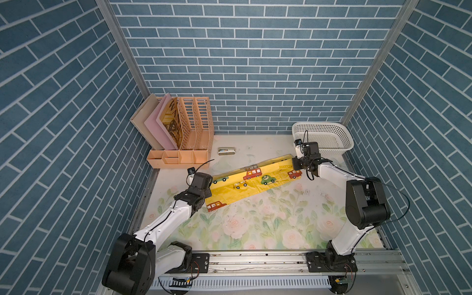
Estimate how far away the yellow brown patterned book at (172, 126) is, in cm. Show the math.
Endpoints: (168, 105), (177, 147)
Real size: about 23.7 cm
Size in pixels = sqrt((177 - 168)^2 + (147 - 105)^2) = 43 px
Focal length: about 180 px
Distance = focal length * real size / size in pixels = 180 * 23.7 / 43 = 99.2 cm
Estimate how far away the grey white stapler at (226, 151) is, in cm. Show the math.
Endpoints: (217, 151), (235, 151)
Real size: about 11.3 cm
Size in pixels = 235 - 217 = 18 px
Distance = focal length * real size / size in pixels = 180 * 11.3 / 18 = 113.0 cm
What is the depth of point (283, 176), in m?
1.03
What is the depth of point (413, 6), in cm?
70.8
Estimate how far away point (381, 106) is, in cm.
87.9
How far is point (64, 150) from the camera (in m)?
0.56
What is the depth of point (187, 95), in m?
1.04
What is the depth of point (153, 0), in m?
0.71
